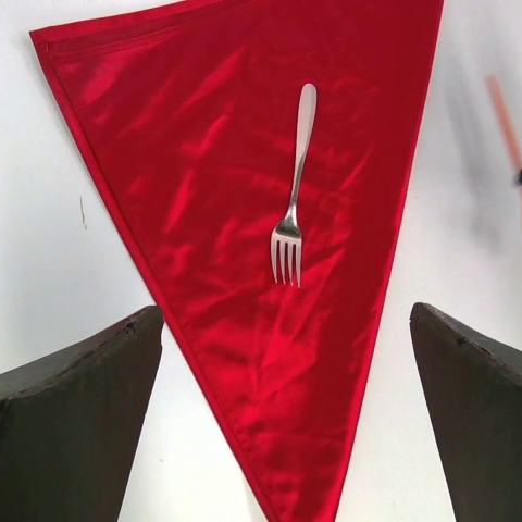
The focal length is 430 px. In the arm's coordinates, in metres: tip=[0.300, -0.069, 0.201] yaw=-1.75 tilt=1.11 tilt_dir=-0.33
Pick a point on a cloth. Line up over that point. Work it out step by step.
Cloth: pixel (176, 95)
Spot straight below the gripper: (221, 337)
Gap right in the image ≈ -0.042 m
Gap up in the image ≈ 0.197 m
Image right, in the arm's axes = (cos(yaw), sin(yaw)) = (cos(-1.75), sin(-1.75)) = (-0.178, -0.984)
Image up, in the arm's axes = (-sin(yaw), cos(yaw)) = (0.984, -0.178)
Move = gap right · image right + gap up · image up = -0.042 · (-0.178, -0.984) + 0.197 · (0.984, -0.178) = (0.201, 0.006) m
Goal = tip + move = (0.300, -0.069) + (0.201, 0.006) = (0.501, -0.063) m
Distance to move = √(0.201² + 0.006²) = 0.201 m
Already lined up (within 0.02 m)? 0.201 ≥ 0.02, so no
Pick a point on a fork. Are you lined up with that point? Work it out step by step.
Fork: pixel (285, 238)
Spot straight below the gripper: (221, 337)
Gap right in the image ≈ 0.051 m
Gap up in the image ≈ 0.081 m
Image right, in the arm's axes = (cos(yaw), sin(yaw)) = (cos(-1.75), sin(-1.75)) = (-0.178, -0.984)
Image up, in the arm's axes = (-sin(yaw), cos(yaw)) = (0.984, -0.178)
Move = gap right · image right + gap up · image up = 0.051 · (-0.178, -0.984) + 0.081 · (0.984, -0.178) = (0.071, -0.065) m
Goal = tip + move = (0.300, -0.069) + (0.071, -0.065) = (0.371, -0.134) m
Distance to move = √(0.071² + (-0.065)²) = 0.096 m
Lined up (within 0.02 m)? 0.096 ≥ 0.02, so no
